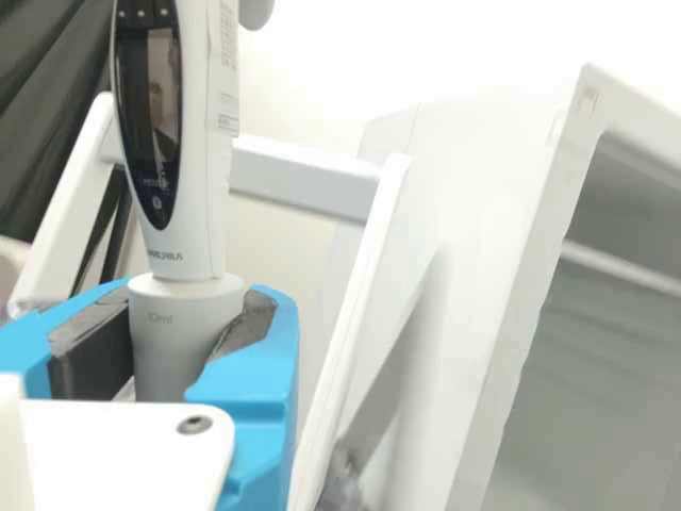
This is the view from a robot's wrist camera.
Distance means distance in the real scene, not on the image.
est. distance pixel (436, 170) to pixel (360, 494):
29.4 centimeters
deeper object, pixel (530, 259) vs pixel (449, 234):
pixel (449, 234)
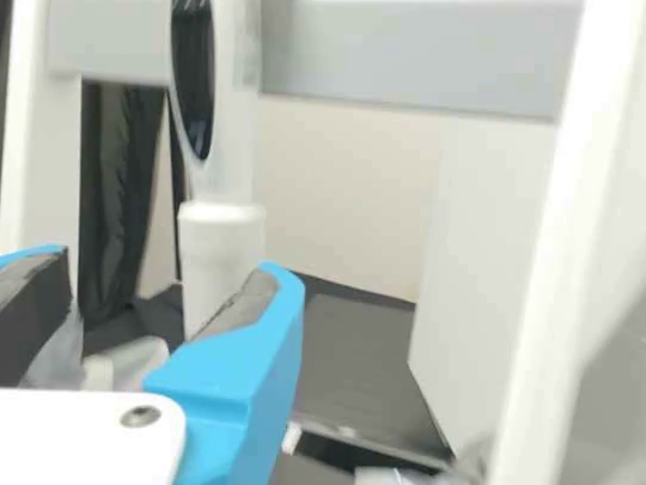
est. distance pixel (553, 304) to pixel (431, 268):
30.6 centimeters
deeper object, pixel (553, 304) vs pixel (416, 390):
pixel (416, 390)
